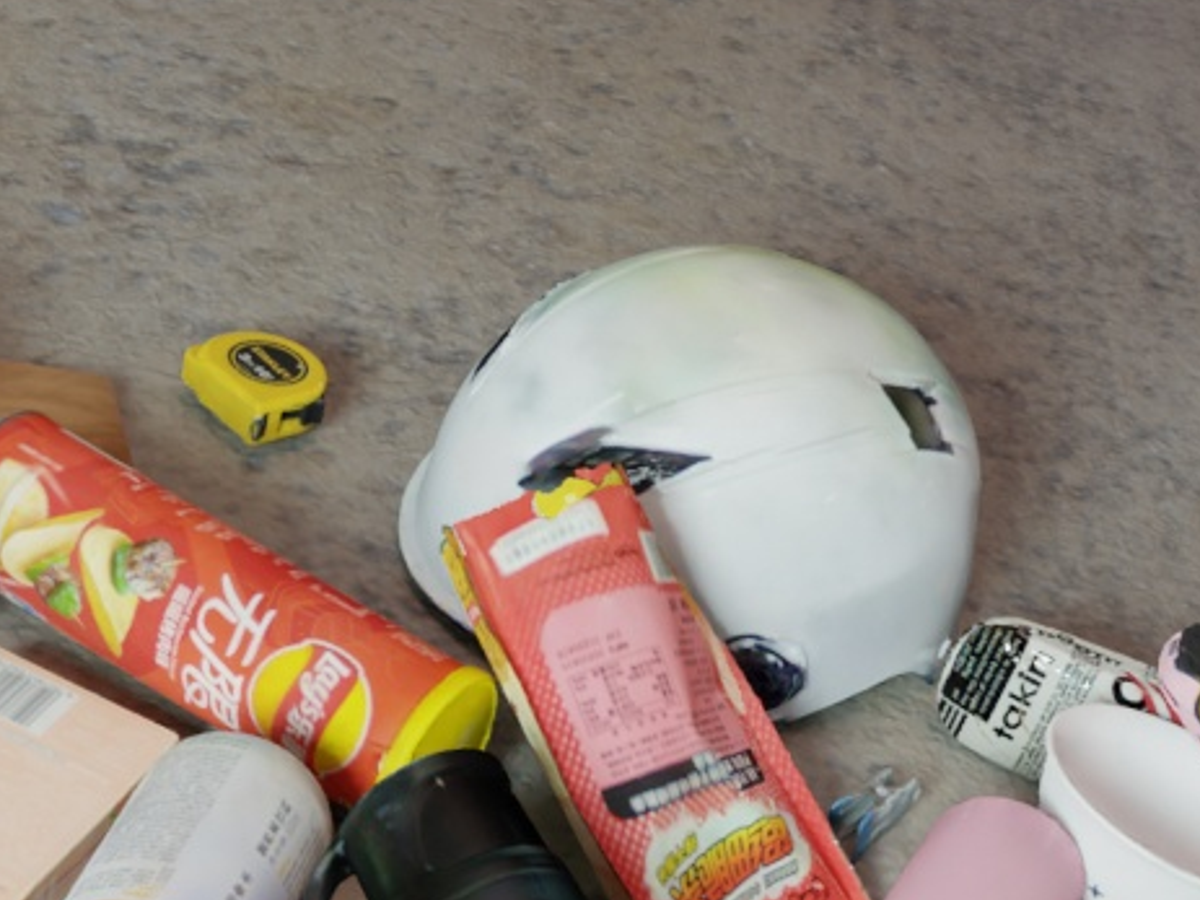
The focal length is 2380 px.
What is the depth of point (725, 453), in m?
0.949
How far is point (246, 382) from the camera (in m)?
1.042
